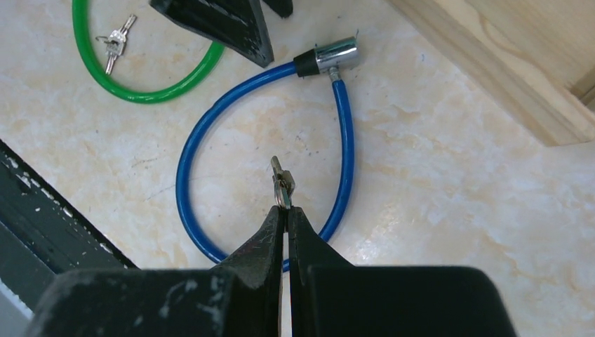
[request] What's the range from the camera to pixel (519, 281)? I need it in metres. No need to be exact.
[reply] I'd say 0.28 m.
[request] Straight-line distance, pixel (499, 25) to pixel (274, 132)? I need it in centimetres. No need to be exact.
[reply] They're about 23 cm apart.
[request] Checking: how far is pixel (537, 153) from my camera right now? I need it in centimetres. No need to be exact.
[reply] Estimated at 27 cm.
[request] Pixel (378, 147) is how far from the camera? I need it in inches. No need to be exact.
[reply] Roughly 12 in.
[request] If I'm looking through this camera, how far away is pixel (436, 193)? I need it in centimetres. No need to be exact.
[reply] That's 29 cm.
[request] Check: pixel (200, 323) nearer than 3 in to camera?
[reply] Yes.
